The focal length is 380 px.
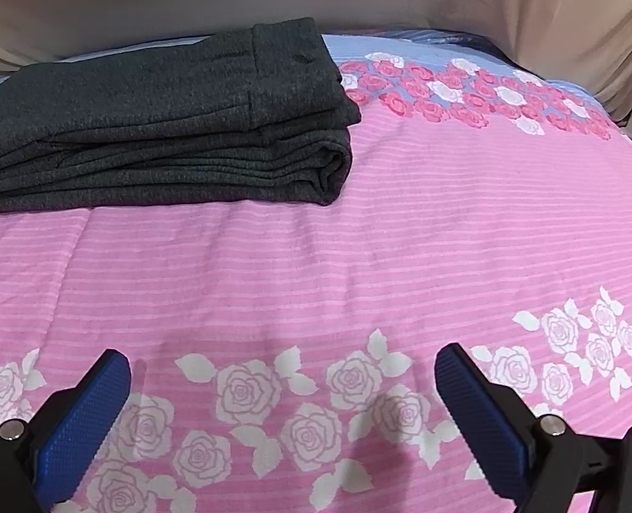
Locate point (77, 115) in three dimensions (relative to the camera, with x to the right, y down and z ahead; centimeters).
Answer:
(-13.1, -7.8, 16.5)

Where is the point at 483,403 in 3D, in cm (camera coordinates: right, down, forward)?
(4.3, 3.7, 8.3)

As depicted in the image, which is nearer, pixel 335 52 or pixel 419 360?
pixel 419 360

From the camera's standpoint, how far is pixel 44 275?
146 millimetres

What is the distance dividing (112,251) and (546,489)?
18.6cm

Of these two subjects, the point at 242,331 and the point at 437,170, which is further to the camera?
the point at 437,170

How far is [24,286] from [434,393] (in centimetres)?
18.9

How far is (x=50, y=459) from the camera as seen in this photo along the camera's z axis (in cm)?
5.5

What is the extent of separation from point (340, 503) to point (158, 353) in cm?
8.5

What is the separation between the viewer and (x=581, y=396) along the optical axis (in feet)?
0.424

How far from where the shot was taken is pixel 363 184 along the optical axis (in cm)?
20.9

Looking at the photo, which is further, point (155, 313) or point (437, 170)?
point (437, 170)

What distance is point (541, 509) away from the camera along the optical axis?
0.045 metres

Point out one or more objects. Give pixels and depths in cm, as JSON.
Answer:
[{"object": "pants", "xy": [137, 149], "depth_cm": 17.1}]

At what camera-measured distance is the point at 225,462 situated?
4.26 inches

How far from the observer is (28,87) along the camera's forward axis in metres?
0.222

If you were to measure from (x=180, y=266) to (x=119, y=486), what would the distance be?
0.098 meters

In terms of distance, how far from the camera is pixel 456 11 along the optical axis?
36.1 cm
